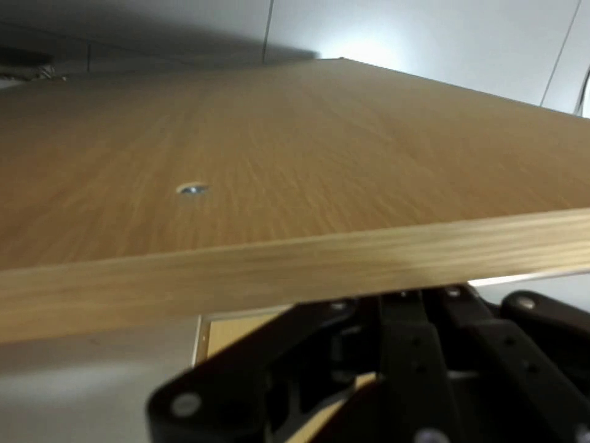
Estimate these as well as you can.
1. Nearer to camera: pixel [322, 303], or pixel [403, 378]?
That's pixel [403, 378].
2. Check which of pixel [571, 325] and pixel [508, 43] is farther from the camera.
Probably pixel [508, 43].
3. Pixel [485, 74] or pixel [259, 346]: which one is nearer the camera?
Looks like pixel [259, 346].
4. Give me the depth of pixel [523, 48].
Its depth is about 85.4cm.
5. How far apart, point to point, are pixel [322, 303] and pixel [485, 74]?
roughly 88.8cm
6. How far does pixel [259, 346] sit from pixel [508, 43]?
That's roughly 93.1cm.
7. need distance pixel [571, 325] to pixel [403, 378]
My estimate is 5.1cm.
